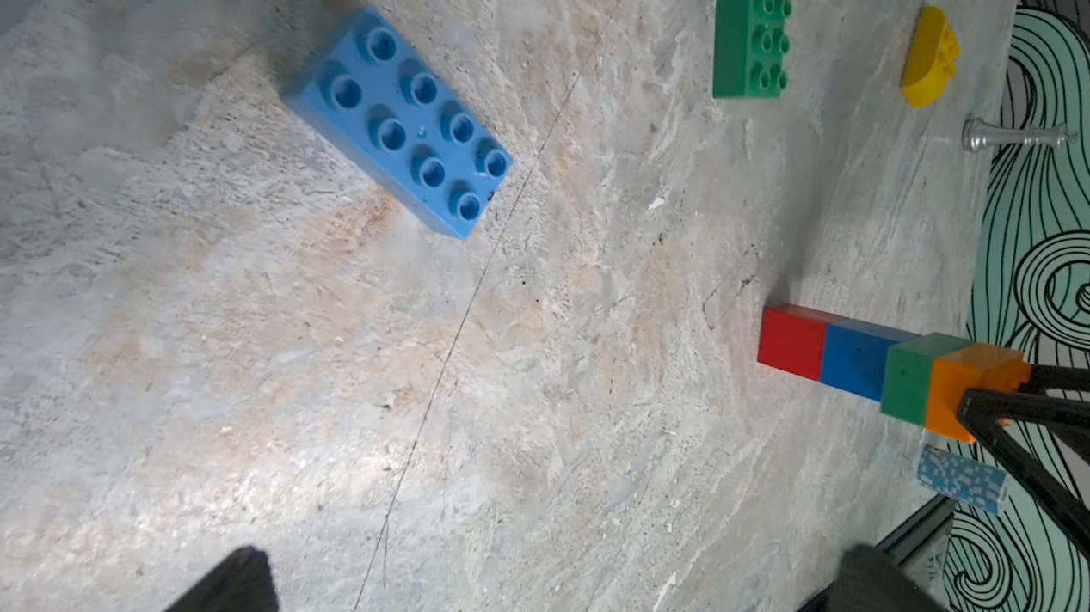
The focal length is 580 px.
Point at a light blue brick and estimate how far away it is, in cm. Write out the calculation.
Pixel: (370, 97)
Endpoints: (321, 48), (491, 196)
Apparent size = √((491 − 321)² + (196 − 48)²) = 225 px
True size ≈ 6.5 cm
Distance from the camera = focal length × true size / apparent size = 580 × 6.5 / 225 = 16.8 cm
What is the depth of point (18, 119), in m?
0.131
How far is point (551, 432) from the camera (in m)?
0.251
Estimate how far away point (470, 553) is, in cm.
23.1
